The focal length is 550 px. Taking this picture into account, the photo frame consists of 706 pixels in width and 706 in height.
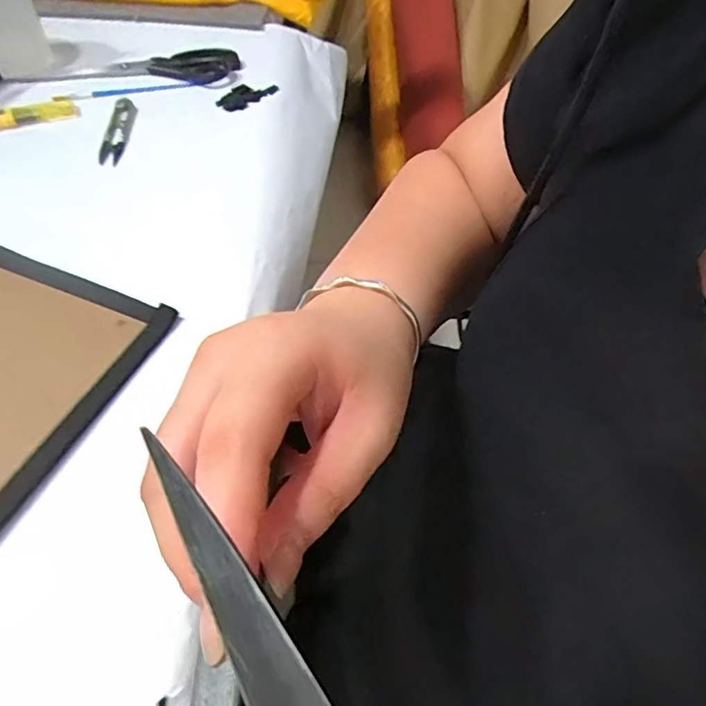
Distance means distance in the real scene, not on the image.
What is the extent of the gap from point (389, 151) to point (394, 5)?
19.19 inches

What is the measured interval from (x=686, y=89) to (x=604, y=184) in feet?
0.137

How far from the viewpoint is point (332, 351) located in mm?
190

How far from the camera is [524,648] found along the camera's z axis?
0.264m

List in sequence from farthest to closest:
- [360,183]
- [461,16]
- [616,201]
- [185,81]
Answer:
[461,16]
[360,183]
[185,81]
[616,201]

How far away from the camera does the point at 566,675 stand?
0.825 ft

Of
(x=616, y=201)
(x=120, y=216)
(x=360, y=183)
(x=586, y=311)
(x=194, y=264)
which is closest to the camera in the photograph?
(x=616, y=201)

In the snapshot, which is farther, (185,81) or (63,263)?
(63,263)

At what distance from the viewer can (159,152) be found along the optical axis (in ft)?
2.239

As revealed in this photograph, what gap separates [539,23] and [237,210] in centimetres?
126.1

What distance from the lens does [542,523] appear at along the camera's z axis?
28.2cm

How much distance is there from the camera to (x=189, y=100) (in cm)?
62.6

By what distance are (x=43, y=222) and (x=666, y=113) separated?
0.722 m

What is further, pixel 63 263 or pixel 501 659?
pixel 63 263

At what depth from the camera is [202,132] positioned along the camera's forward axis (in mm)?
690

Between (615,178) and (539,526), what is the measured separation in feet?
0.563

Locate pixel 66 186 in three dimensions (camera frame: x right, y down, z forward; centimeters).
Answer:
(-34.9, -20.3, 66.7)

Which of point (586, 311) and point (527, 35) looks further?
point (527, 35)

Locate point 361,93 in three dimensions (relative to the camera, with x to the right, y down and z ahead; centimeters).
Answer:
(3.0, -90.4, 190.4)

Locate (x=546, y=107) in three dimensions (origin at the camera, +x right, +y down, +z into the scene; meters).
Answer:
(0.093, -0.119, 0.265)

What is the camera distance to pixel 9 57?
0.652 meters

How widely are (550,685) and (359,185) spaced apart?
4.039 ft

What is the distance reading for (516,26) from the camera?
1578 millimetres
